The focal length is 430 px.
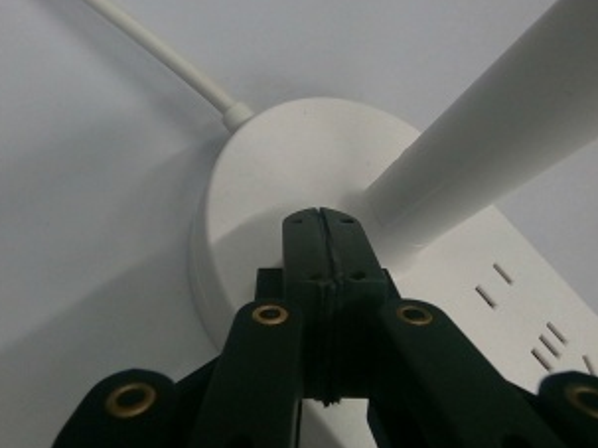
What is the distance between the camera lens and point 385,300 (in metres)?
0.077

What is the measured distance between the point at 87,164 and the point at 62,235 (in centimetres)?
2.5

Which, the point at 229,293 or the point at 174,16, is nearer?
the point at 229,293

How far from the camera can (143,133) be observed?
0.471ft

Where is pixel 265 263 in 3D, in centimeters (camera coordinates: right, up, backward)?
(-0.8, -1.0, -10.4)

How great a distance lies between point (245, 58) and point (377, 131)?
0.240 feet

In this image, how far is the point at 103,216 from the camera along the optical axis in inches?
4.94

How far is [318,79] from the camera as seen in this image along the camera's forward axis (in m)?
0.194

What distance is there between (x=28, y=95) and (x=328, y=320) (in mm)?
122

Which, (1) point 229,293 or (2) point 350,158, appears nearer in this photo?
(1) point 229,293

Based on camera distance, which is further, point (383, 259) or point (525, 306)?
point (525, 306)

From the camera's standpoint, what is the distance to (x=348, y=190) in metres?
0.127

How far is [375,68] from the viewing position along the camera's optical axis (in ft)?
0.706

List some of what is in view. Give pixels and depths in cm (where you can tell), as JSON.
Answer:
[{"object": "white pole", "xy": [541, 91], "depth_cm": 7.0}, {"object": "white power strip", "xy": [452, 308]}, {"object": "white cord", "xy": [156, 50]}]

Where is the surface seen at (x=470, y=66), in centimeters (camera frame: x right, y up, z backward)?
(10.0, 9.3, -25.4)

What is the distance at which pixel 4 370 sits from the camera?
9.9cm

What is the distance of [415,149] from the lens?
3.87 inches

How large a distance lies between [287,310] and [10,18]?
14.8cm
